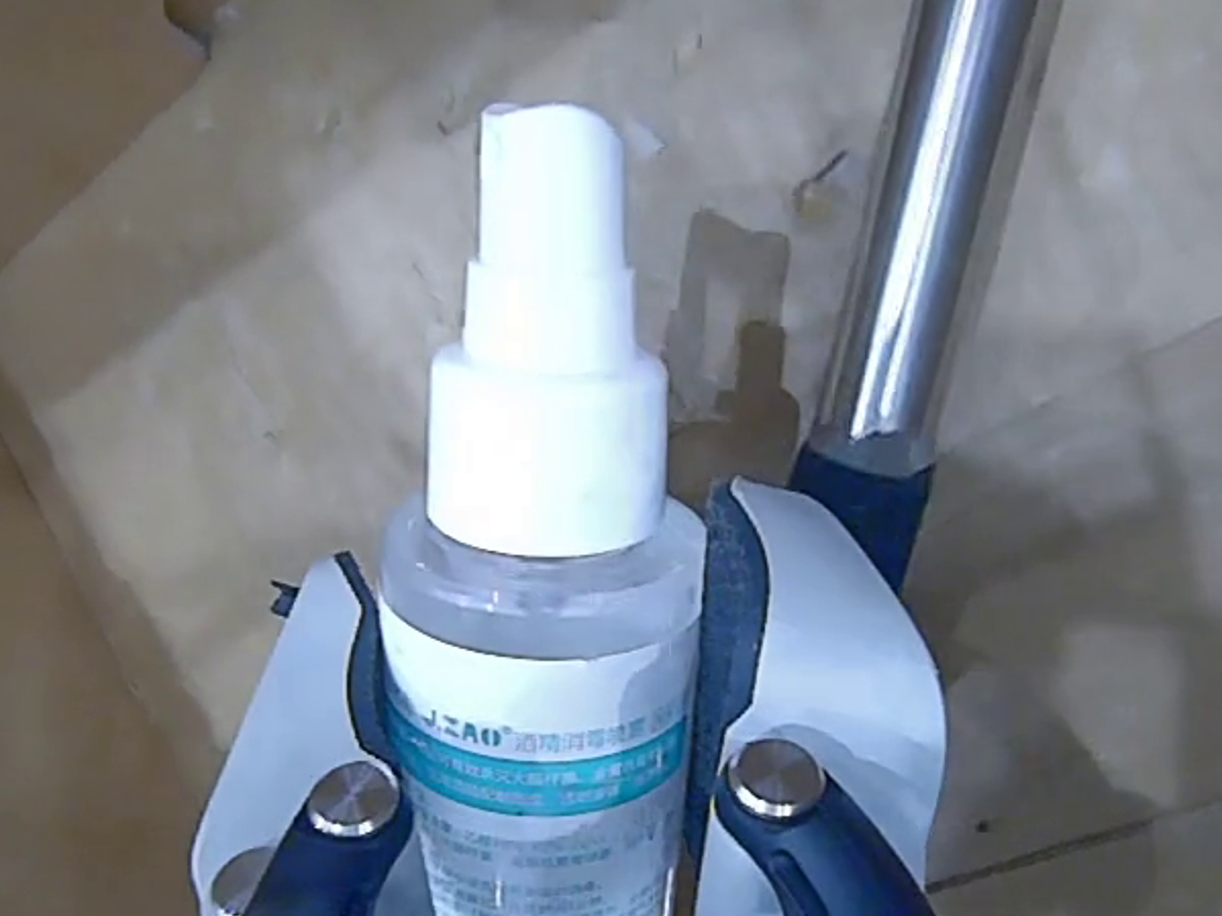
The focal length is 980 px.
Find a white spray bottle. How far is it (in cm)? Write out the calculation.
Position in the image: (543, 582)
Opposite edges: (385, 619), (694, 643)
Size in pixels = √((694 − 385)² + (643 − 619)²) = 310 px
Real size ≈ 3.2 cm
Distance from the camera = focal length × real size ÷ size in pixels = 980 × 3.2 ÷ 310 = 10.1 cm
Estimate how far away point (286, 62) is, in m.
0.154
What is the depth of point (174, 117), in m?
0.163
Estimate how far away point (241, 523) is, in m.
0.178
